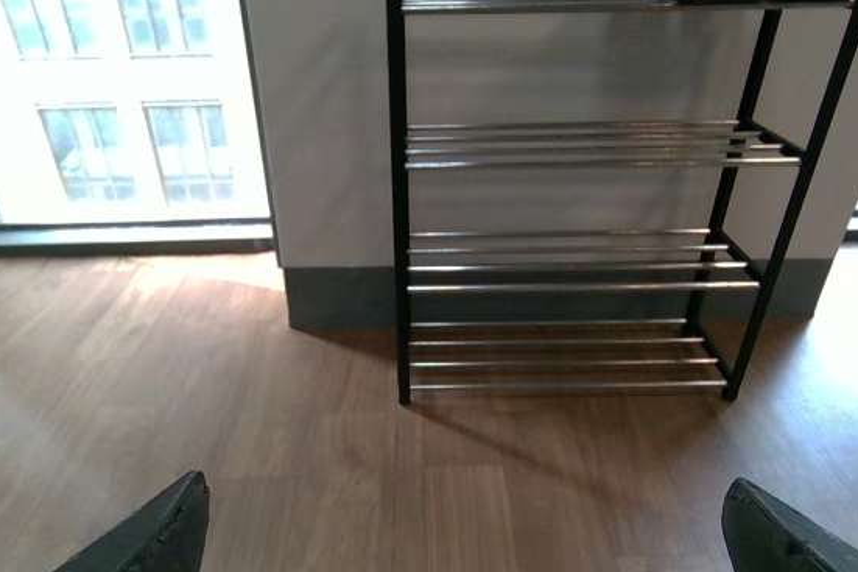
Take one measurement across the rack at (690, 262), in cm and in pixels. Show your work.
Physical size ≈ 50.8 cm
Edges: (393, 188), (807, 188)
Size in the image = 807 − 393 = 414 px
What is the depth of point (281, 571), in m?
0.685
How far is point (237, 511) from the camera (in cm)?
75.4
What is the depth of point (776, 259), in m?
0.825
